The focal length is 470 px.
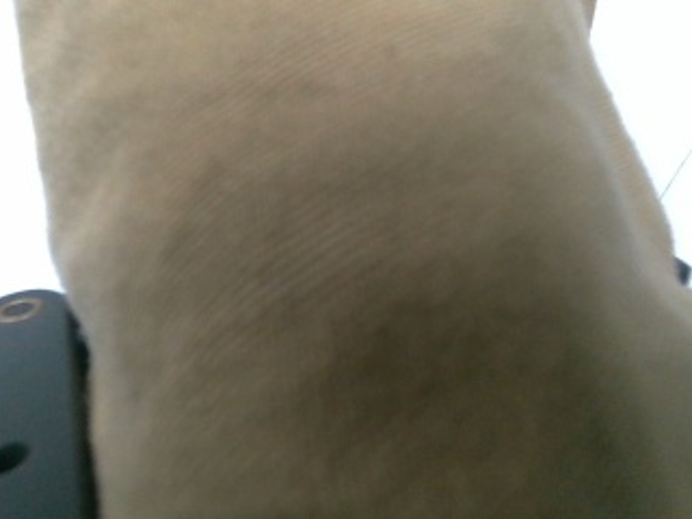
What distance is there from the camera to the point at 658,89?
0.144 meters

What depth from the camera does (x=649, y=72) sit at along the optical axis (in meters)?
0.145

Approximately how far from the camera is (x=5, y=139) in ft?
0.391

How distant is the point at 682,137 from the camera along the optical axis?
0.140m

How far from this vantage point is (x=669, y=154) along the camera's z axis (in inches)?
5.44
